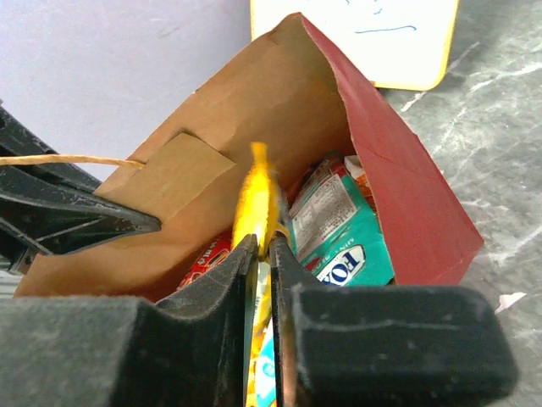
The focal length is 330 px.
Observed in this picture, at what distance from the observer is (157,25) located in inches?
19.94

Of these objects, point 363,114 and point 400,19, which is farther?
point 400,19

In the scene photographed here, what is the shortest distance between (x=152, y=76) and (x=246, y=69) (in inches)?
18.45

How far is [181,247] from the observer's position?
0.29 meters

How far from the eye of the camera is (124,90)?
55.4cm

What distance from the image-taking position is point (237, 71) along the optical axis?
15.8 centimetres

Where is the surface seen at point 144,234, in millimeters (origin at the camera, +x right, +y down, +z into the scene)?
(-105, 26, 263)

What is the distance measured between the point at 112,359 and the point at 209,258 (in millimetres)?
272

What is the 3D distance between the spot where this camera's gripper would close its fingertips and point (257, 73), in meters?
0.08

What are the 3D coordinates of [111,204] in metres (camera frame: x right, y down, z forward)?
(-0.109, 0.002, 0.217)

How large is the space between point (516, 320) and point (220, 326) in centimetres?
31.9

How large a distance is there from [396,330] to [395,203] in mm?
100

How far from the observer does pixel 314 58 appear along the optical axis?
159mm

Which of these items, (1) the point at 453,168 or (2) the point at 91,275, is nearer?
(2) the point at 91,275

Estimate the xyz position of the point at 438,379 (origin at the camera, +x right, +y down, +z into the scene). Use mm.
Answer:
(14, 16, 29)

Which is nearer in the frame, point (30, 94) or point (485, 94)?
point (485, 94)

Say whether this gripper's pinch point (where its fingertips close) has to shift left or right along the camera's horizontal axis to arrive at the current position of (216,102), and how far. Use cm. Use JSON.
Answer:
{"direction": "left", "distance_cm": 2.8}

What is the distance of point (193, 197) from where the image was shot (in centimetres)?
22.8

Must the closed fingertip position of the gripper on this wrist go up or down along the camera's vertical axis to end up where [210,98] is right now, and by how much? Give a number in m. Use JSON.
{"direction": "up", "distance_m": 0.068}

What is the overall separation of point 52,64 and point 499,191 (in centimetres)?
60.1

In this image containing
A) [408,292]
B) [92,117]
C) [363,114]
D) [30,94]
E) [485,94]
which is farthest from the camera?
[92,117]

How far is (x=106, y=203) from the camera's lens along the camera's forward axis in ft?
0.70

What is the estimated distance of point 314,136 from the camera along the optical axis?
22.8 cm

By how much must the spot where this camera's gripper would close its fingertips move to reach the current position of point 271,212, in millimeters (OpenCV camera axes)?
(0, -11, 10)

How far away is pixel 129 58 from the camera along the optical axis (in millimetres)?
523

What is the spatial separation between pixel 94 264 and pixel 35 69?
0.38m

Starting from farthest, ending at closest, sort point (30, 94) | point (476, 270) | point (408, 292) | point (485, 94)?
1. point (30, 94)
2. point (485, 94)
3. point (476, 270)
4. point (408, 292)
